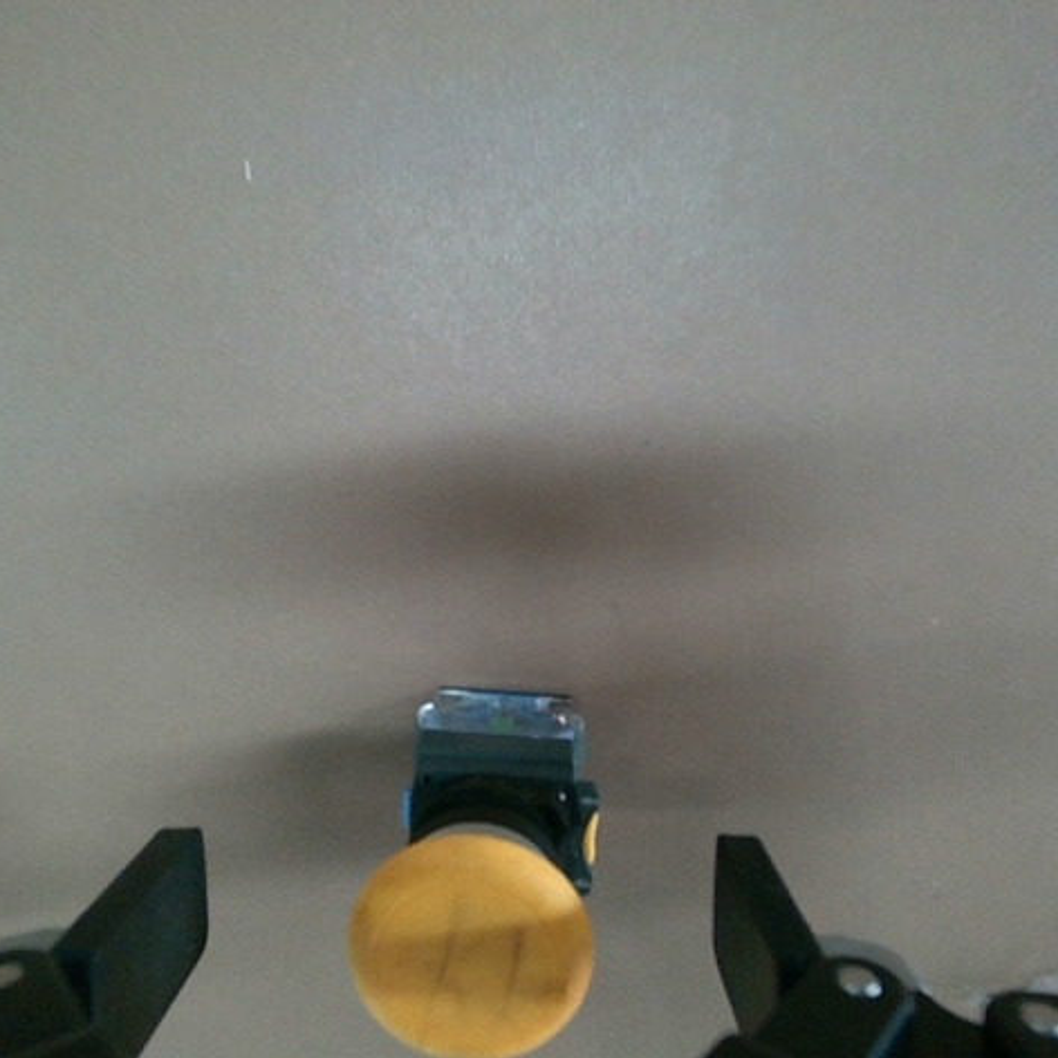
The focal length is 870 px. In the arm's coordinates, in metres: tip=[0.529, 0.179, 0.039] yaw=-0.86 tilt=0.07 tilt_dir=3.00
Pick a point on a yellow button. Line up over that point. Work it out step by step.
Yellow button: pixel (476, 942)
Where the gripper would land: (468, 857)
Gap right in the image ≈ 0.004 m
Gap up in the image ≈ 0.003 m
Image right, in the arm's axes = (cos(yaw), sin(yaw)) = (cos(-0.86), sin(-0.86)) = (0.652, -0.758)
Image up, in the arm's axes = (-sin(yaw), cos(yaw)) = (0.758, 0.652)
Move = gap right × image right + gap up × image up = 0.004 × (0.652, -0.758) + 0.003 × (0.758, 0.652) = (0.005, -0.001) m
Goal = tip + move = (0.529, 0.179) + (0.005, -0.001) = (0.534, 0.178) m
Distance to move = √(0.005² + (-0.001)²) = 0.005 m
Lined up already (within 0.02 m)? 0.005 < 0.02, so yes
